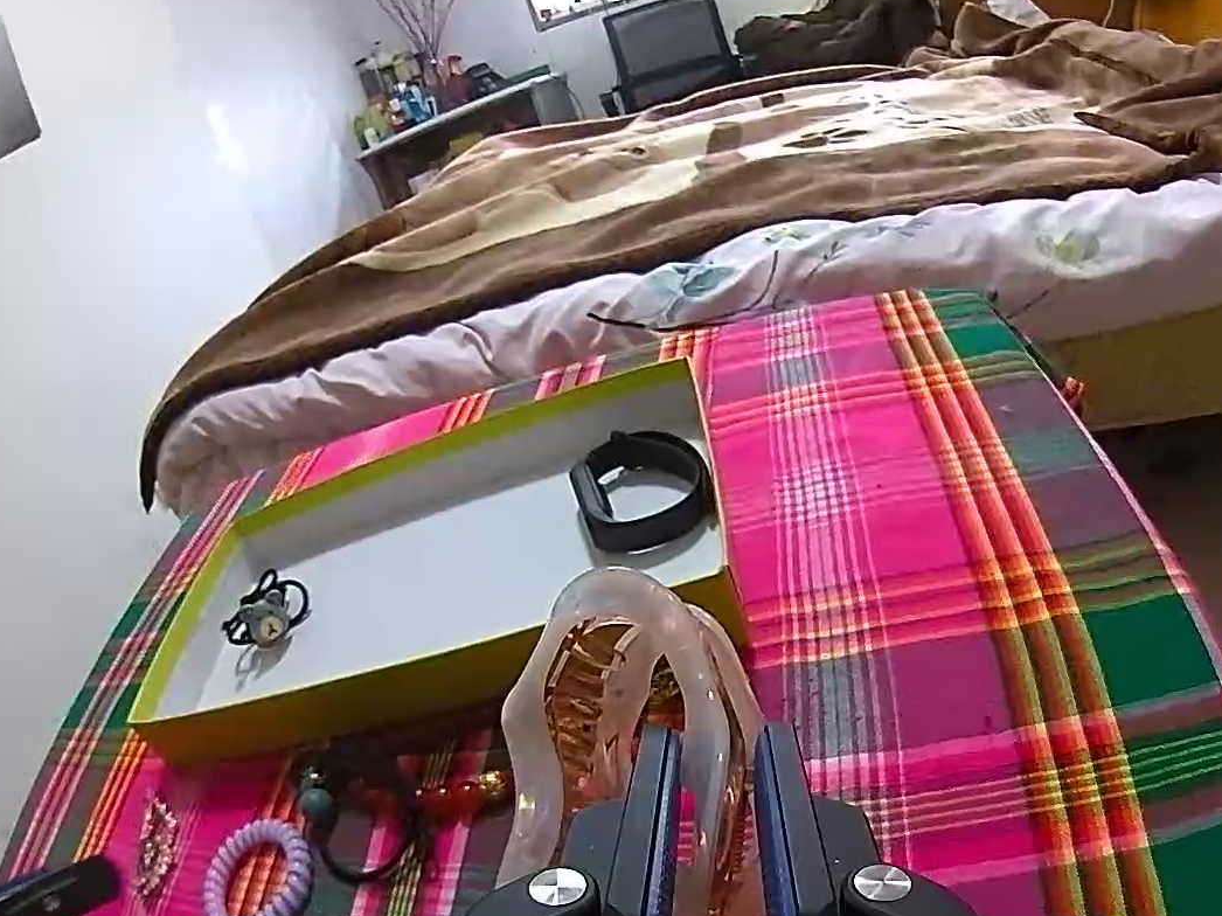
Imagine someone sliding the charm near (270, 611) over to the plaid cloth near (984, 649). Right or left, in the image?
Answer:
right
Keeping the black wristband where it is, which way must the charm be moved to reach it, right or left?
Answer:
right
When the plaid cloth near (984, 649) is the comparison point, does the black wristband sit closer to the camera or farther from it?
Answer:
farther
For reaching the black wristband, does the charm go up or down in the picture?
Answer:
up
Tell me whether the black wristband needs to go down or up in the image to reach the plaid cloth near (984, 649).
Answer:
down
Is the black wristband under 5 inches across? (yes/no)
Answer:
yes
